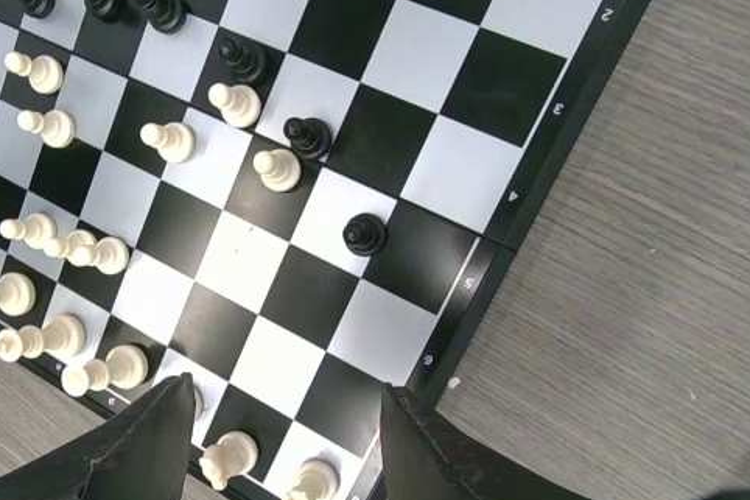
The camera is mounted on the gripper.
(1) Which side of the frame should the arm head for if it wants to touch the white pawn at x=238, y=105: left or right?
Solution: Left
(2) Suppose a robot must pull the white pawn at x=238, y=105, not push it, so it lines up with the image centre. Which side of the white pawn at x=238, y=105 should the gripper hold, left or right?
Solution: Right
